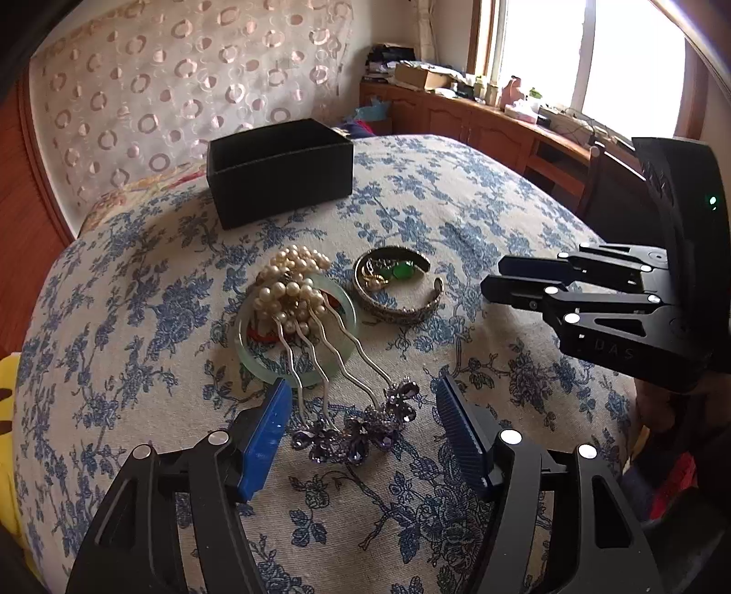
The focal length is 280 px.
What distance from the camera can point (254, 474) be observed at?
0.229ft

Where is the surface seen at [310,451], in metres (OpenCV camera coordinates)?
(-0.024, 0.061, 0.110)

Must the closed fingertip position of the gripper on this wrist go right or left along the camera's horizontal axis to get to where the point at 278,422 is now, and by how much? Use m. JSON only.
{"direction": "left", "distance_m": 0.033}

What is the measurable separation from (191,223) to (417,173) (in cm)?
25.9

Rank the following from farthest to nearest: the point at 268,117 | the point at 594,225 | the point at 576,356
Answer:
the point at 268,117 → the point at 594,225 → the point at 576,356

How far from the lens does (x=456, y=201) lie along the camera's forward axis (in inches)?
10.51

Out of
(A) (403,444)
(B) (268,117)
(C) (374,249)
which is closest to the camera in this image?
(A) (403,444)

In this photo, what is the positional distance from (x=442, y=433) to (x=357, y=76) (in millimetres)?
2441

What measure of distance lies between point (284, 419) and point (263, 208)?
0.189m

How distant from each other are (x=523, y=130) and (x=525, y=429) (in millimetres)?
1370

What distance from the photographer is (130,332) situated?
0.499 feet

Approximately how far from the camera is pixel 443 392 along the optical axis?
10.7cm

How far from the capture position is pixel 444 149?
1.243ft

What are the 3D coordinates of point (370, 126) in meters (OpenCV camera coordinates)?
(0.038, -1.237, 1.594)

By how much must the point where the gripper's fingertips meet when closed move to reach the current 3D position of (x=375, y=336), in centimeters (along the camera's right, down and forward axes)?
(0.6, -2.0, 3.1)

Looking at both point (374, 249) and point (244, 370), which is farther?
point (374, 249)

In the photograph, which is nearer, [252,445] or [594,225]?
[252,445]

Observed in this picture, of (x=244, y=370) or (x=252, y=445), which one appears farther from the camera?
(x=244, y=370)

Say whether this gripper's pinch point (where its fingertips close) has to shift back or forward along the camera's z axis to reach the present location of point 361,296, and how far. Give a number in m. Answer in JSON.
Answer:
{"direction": "forward", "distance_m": 0.038}

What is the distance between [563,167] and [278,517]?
4.663 ft

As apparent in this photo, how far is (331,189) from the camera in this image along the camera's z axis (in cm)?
24.4

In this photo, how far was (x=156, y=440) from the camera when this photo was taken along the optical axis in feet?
0.364

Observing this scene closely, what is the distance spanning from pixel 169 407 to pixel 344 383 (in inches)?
4.05

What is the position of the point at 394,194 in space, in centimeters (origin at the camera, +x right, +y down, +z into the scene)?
(3.0, -11.8, 26.7)

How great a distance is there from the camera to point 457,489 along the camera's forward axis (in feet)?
0.355

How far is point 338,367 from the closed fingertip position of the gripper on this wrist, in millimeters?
23

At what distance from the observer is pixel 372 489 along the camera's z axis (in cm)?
10.9
